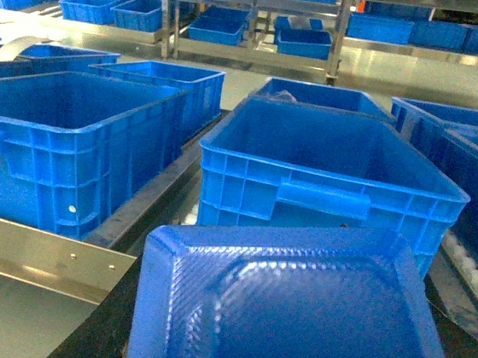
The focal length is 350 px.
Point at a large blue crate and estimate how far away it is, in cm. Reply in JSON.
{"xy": [359, 187], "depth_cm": 38.7}
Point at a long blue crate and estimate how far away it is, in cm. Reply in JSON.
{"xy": [240, 291], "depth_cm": 7.2}
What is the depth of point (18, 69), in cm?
88.0
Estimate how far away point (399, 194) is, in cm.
38.4
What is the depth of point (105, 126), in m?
0.464
